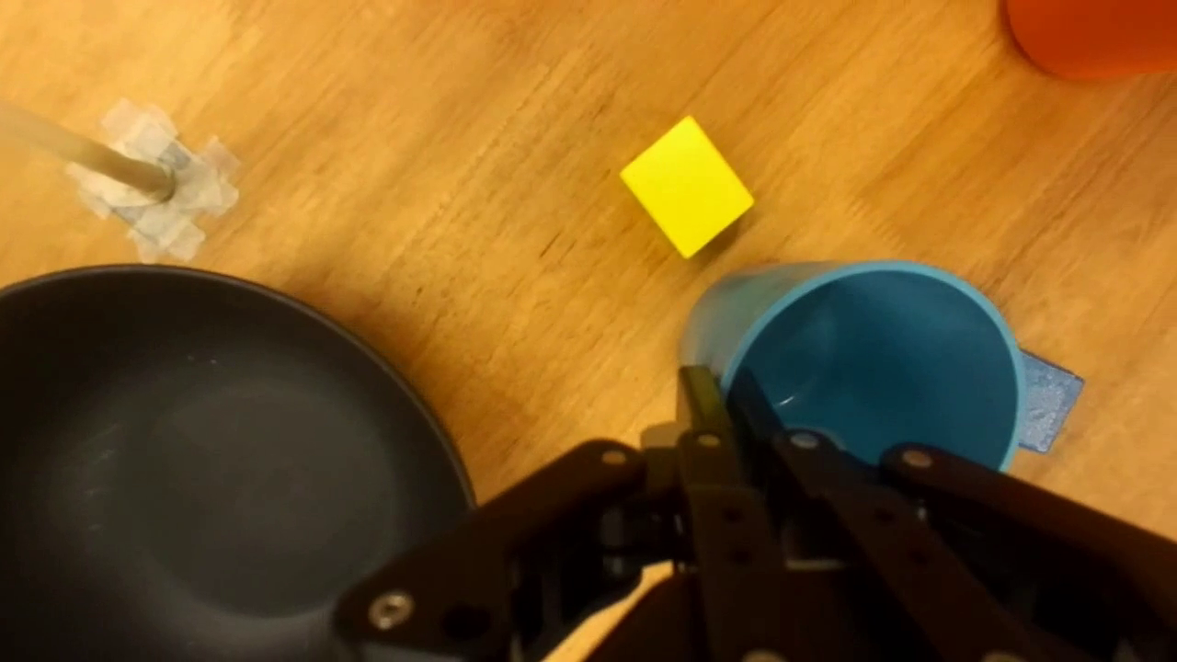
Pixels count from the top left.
- Explaining to a person looking back at the camera: is the orange cup @ (1085, 38) on their right or left relative to the yellow block @ (680, 177)?
= left
- If the blue cup @ (872, 343) started tipping sideways toward the yellow block @ (680, 177), which side of the blue cup @ (872, 343), left or right as the camera sees it, would need a brace?
= left
- In the camera image, which way should you not move to go from the orange cup @ (1085, 38) toward the blue cup @ (872, 343), left or right?
= right
- Compared with the yellow block @ (680, 177), does the orange cup @ (1085, 38) have more room between it and the photo's bottom edge?
= yes
